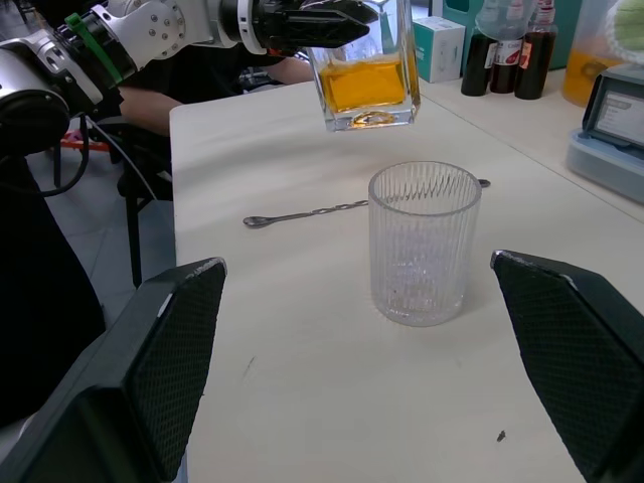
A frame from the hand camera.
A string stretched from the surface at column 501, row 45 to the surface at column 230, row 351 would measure 56.3 centimeters.
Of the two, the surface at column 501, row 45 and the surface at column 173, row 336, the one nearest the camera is the surface at column 173, row 336.
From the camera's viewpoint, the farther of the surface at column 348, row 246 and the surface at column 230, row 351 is the surface at column 348, row 246.
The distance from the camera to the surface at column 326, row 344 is 26.8 centimeters.
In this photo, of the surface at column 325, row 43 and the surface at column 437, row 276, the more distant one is the surface at column 325, row 43.
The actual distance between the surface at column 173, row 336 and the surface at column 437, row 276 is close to 19.9 centimeters.
